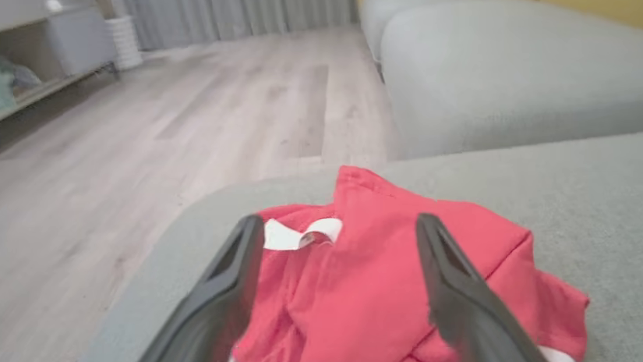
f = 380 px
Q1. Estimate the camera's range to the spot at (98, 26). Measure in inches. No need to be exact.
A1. 95 in

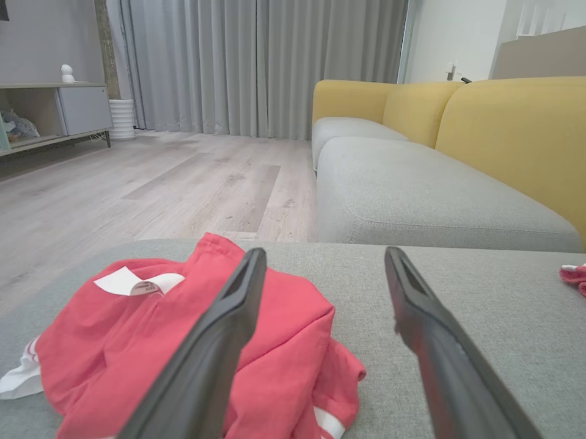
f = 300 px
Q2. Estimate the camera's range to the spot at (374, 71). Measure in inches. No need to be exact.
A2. 128 in

